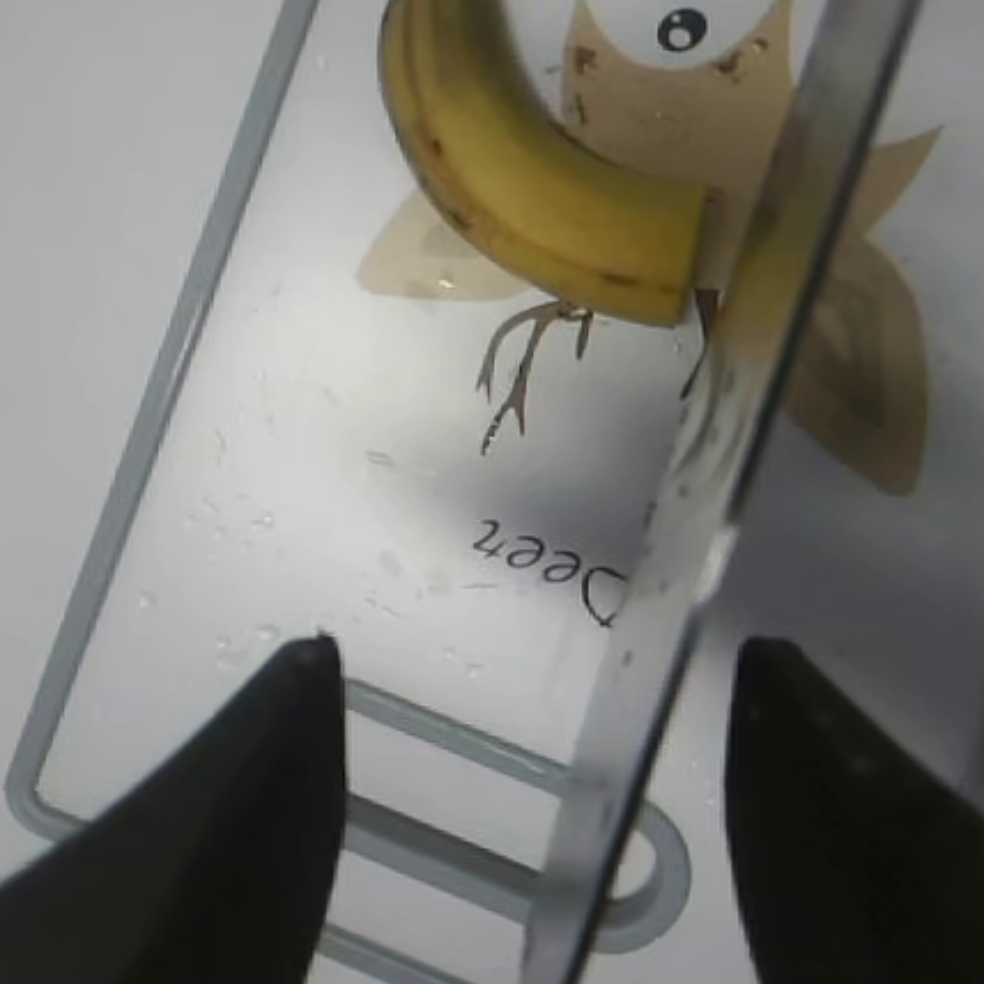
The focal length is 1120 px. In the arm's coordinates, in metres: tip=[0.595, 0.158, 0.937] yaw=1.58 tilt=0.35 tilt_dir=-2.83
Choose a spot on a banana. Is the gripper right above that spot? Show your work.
Banana: pixel (596, 231)
Where the gripper would land: (596, 542)
Offset right in the image ≈ 0.001 m
Offset up in the image ≈ 0.070 m
Image right, in the arm's axes = (cos(yaw), sin(yaw)) = (cos(1.58), sin(1.58)) = (-0.009, 1.000)
Image up, in the arm's axes = (-sin(yaw), cos(yaw)) = (-1.000, -0.009)
Move = offset right * image right + offset up * image up = 0.001 * (-0.009, 1.000) + 0.070 * (-1.000, -0.009) = (-0.070, 0.000) m
Target = tip + move = (0.595, 0.158) + (-0.070, 0.000) = (0.525, 0.158) m
Distance to move = sqrt((-0.070)^2 + 0.000^2) = 0.070 m
Lined up (within 0.02 m)? 0.070 >= 0.02, so no
